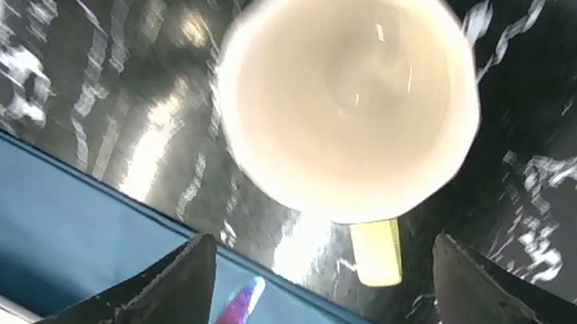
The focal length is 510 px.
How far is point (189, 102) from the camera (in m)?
0.289
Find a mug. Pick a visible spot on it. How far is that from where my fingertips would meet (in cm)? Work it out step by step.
Where the fingertips would meet: at (323, 243), depth ≈ 14.9 cm
Mug: at (345, 87), depth ≈ 27.2 cm
Ahead = object depth - fingertip depth = 27.2 - 14.9 = 12.3 cm
Right of the fingertips ≈ 1.0 cm
Down from the fingertips ≈ -6.8 cm
Total distance = √(ahead² + right² + down²) = √(12.3² + 1.0² + (-6.8)²) = 14.1 cm
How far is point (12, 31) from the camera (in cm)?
29.2
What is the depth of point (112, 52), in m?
0.287
